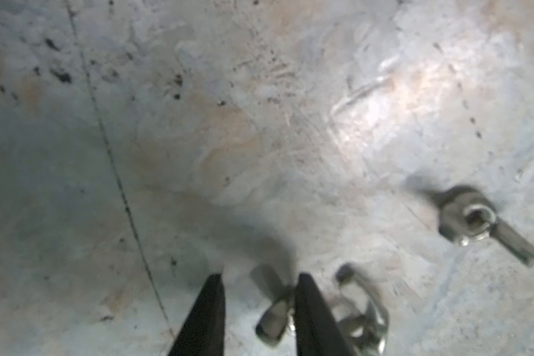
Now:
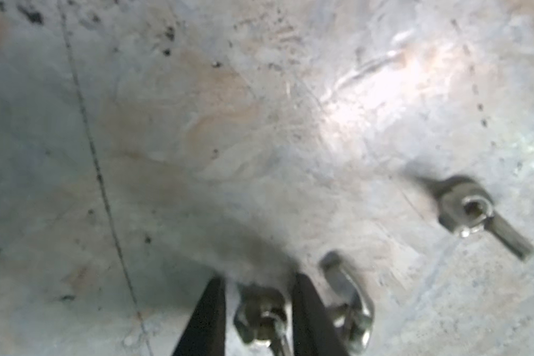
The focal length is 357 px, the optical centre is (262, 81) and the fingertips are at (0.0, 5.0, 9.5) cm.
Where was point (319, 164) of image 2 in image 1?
[323, 184]
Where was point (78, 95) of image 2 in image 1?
[105, 139]
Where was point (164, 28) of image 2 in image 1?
[173, 76]
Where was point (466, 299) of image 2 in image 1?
[483, 305]
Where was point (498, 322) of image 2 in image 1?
[520, 326]
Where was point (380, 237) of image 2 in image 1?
[390, 249]
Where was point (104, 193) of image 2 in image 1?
[132, 223]
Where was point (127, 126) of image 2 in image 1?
[147, 163]
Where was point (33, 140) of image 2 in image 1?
[69, 181]
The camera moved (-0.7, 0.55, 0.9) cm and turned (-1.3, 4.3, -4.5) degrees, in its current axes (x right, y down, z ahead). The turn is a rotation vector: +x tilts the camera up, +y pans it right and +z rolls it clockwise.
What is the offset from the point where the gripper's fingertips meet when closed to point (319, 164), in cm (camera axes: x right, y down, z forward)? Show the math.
In image 1: (323, 184)
Lens distortion: small
Corrected for the turn = (323, 184) rotated by (1.3, -4.3, 4.5) degrees = (288, 178)
Parallax in x = 288 - 319 = -31 px
Pixels from centre = 288 - 262 = 26 px
Depth = (focal length * move right - pixels from centre * move ahead) / parallax = (357 * (-0.7) - 26 * 0.9) / (-31) = (-249.9 - 23.4) / (-31) = -273.3 / (-31) = 8.8 cm
Right of the camera = (x - centre x) * depth / focal length = (319 - 262) * 8.8 / 357 = 1.4 cm
Down from the camera = (y - centre y) * depth / focal length = (164 - 81) * 8.8 / 357 = 2.0 cm
Offset = (right, down, depth) - fingertips = (1.4, 2.0, 8.8) - (0.0, 5.0, 9.5) = (1.4, -3.0, -0.7) cm
Is that point where the fingertips would close? no
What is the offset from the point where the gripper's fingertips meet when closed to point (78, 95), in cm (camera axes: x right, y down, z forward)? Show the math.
In image 1: (105, 139)
Lens distortion: small, but non-square pixels can throw off triangulation
Depth: about 7.9 cm
Right of the camera = (x - centre x) * depth / focal length = (78 - 262) * 7.9 / 357 = -4.1 cm
Down from the camera = (y - centre y) * depth / focal length = (95 - 81) * 7.9 / 357 = 0.3 cm
Offset = (right, down, depth) - fingertips = (-4.1, 0.3, 7.9) - (0.0, 5.0, 9.5) = (-4.1, -4.7, -1.6) cm
Is that point where the fingertips would close? no
